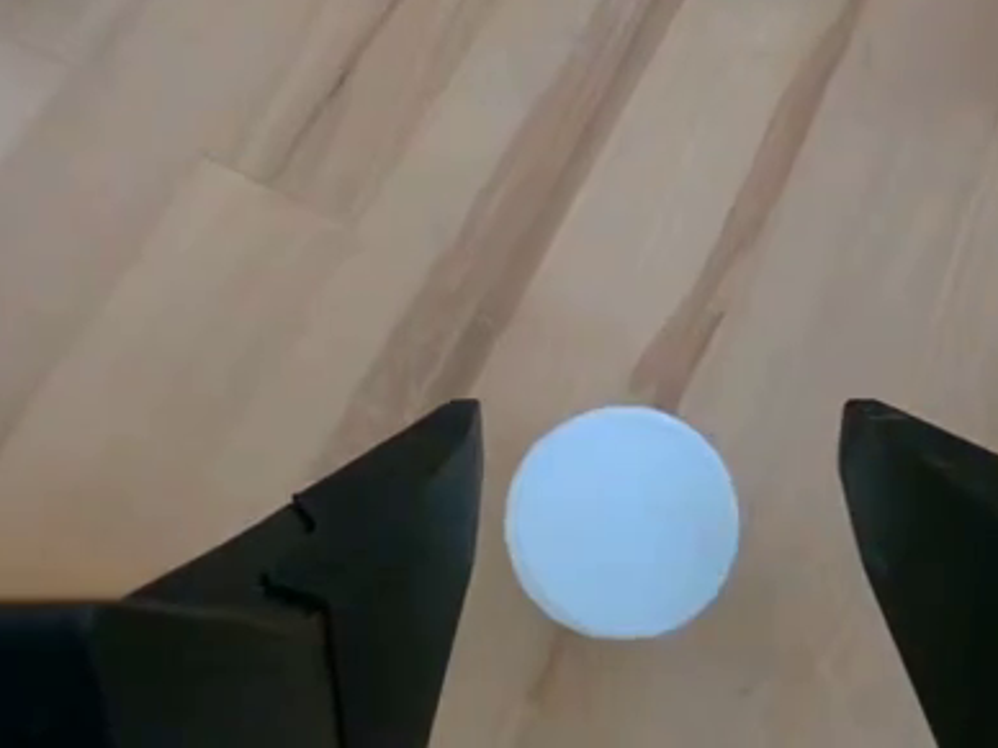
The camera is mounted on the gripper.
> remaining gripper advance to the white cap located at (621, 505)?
approximately 0.013 m
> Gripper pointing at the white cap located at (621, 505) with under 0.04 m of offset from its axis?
yes
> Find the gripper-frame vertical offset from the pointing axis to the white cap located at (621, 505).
down: 0.020 m
